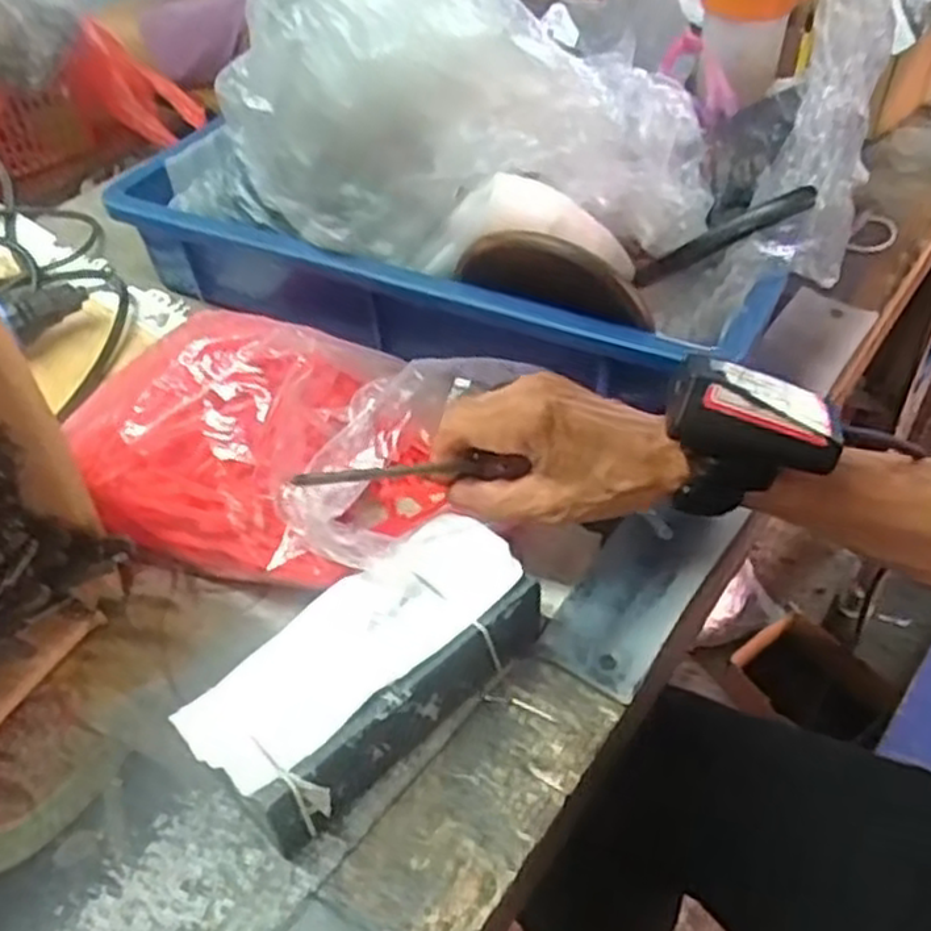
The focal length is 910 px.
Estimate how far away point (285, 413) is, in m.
0.419
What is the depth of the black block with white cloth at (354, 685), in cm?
40.3
